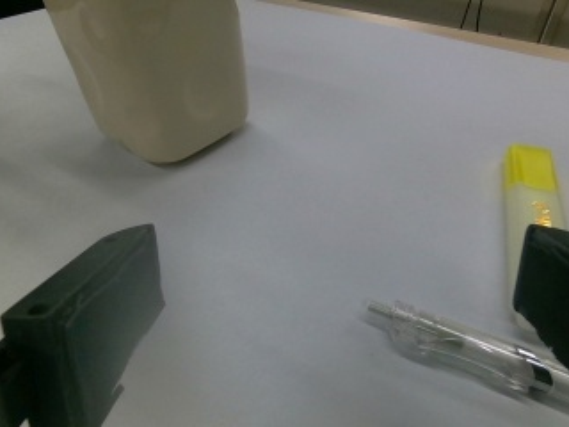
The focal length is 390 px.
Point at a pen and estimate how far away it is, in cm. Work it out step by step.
Pixel: (429, 337)
Edges: (486, 381), (500, 341)
Span in pixels = sqrt((500 - 486)**2 + (381 - 341)**2) = 42 px
Actual span ~ 1.5 cm
Depth = focal length * actual span / span in pixels = 390 * 1.5 / 42 = 13.9 cm
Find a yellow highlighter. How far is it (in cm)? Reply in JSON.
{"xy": [530, 187], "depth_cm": 18.9}
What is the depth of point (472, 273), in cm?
16.8
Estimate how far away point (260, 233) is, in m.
0.188
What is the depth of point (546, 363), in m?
0.130
